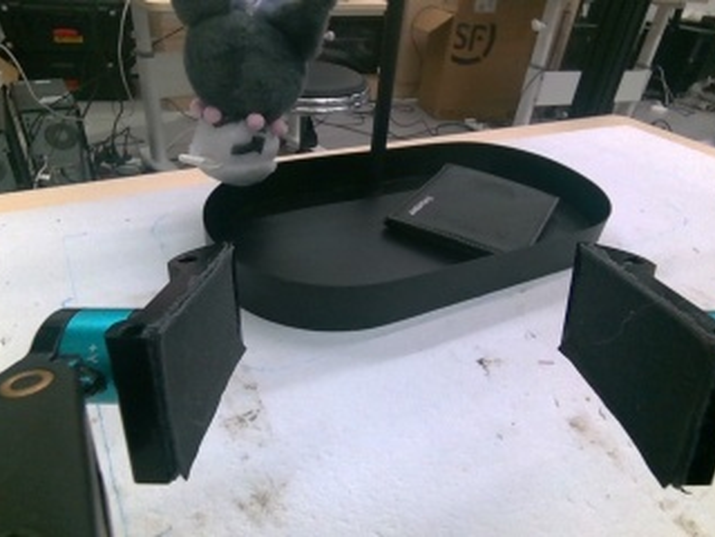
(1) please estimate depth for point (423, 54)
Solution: Roughly 268.6 centimeters.
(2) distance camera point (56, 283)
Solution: Roughly 27.0 centimeters.
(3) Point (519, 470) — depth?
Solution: Roughly 19.8 centimeters.
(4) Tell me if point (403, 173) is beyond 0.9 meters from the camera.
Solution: No.
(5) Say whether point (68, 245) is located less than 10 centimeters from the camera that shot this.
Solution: No.
